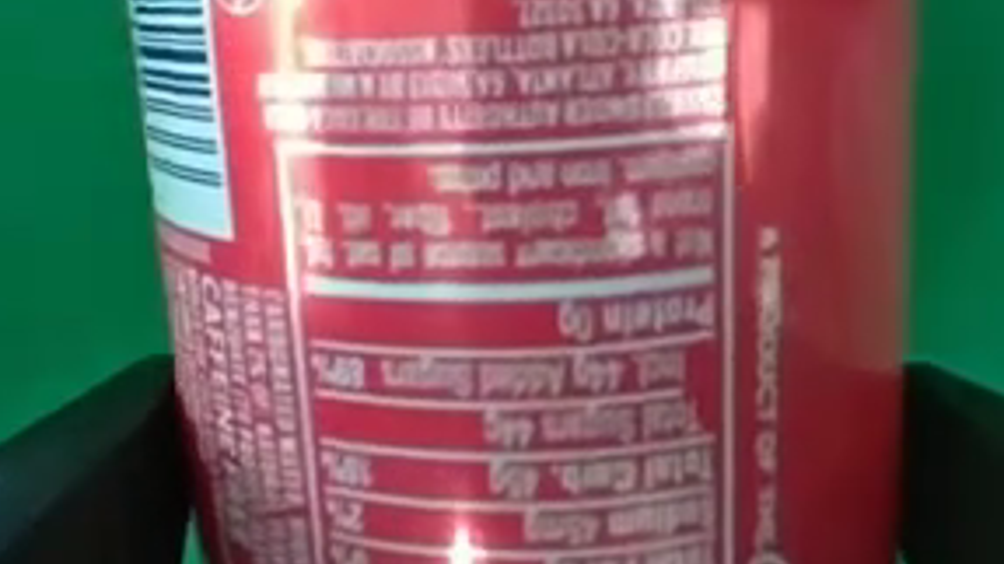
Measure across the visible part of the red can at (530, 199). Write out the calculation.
Physical span ≈ 5.5 cm
Edge pixels: (155, 199), (900, 199)
Span in the image = 900 - 155 = 745 px
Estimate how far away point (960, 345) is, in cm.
12.2
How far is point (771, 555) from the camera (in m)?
0.08
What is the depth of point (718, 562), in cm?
7.7
